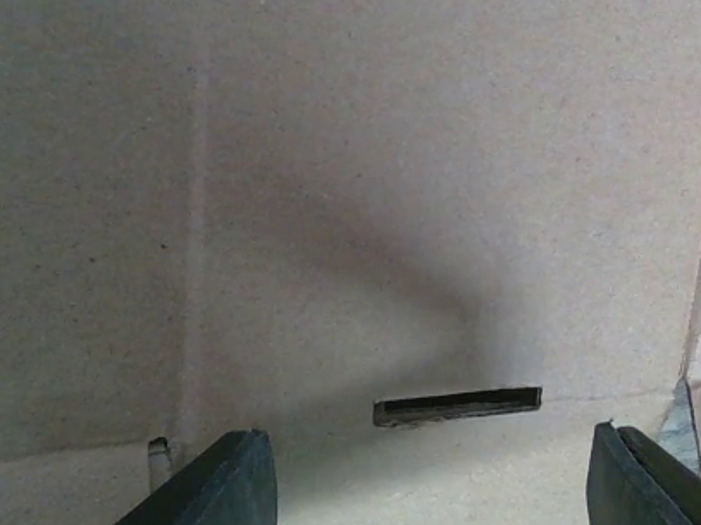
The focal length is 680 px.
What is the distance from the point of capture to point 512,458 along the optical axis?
11.7 cm

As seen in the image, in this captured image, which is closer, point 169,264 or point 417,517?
point 169,264

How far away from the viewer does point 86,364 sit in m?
0.094

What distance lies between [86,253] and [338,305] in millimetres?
34

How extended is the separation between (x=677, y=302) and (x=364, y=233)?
0.059 meters

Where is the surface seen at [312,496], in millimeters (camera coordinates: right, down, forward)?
(-6, 37, 110)

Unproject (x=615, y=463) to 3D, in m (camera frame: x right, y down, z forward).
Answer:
(0.033, 0.025, 0.081)

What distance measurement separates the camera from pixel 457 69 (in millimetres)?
95

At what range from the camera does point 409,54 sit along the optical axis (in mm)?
93

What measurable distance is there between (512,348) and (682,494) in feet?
0.145

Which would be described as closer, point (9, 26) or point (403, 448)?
point (9, 26)

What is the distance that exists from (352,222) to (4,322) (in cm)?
4.6

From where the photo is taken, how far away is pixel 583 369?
0.114 m

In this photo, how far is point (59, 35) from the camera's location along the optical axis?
0.270 feet

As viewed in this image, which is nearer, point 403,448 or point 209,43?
point 209,43

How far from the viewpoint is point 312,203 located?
9.5 cm

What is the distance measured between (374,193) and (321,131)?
1.2cm

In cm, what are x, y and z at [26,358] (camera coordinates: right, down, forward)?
(-4.1, 1.2, 9.2)

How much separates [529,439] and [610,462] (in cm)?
3.4

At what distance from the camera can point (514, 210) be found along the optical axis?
0.104 meters

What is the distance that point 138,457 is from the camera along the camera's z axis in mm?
96
